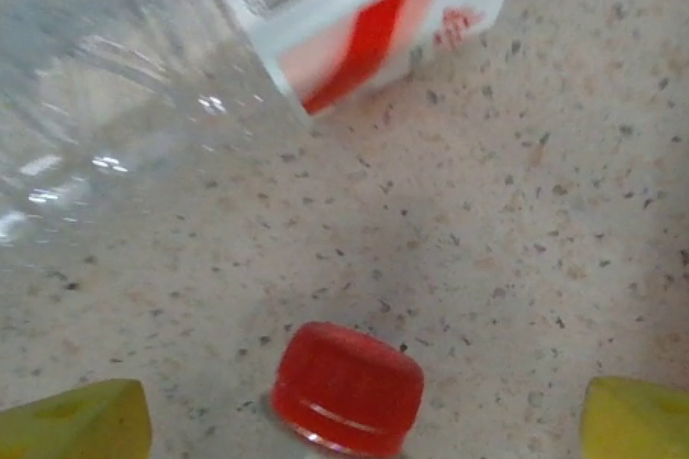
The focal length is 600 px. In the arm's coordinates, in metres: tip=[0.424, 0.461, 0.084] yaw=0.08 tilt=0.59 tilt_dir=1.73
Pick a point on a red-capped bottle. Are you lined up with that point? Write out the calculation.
Red-capped bottle: at (344, 400)
Going straight down, the gripper lands at: (369, 382)
Offset right in the picture ~ -0.005 m
Offset up in the picture ~ -0.003 m
Picture right, in the arm's axes = (cos(yaw), sin(yaw)) = (cos(0.08), sin(0.08)) = (0.997, 0.080)
Picture up, in the arm's axes = (-sin(yaw), cos(yaw)) = (-0.080, 0.997)
Move = offset right * picture right + offset up * picture up = -0.005 * (0.997, 0.080) + (-0.003) * (-0.080, 0.997) = (-0.005, -0.003) m
New position = tip + move = (0.424, 0.461) + (-0.005, -0.003) = (0.419, 0.458) m
Length of the move = sqrt((-0.005)**2 + (-0.003)**2) = 0.006 m
Lined up (within 0.02 m)? 0.006 < 0.02, so yes
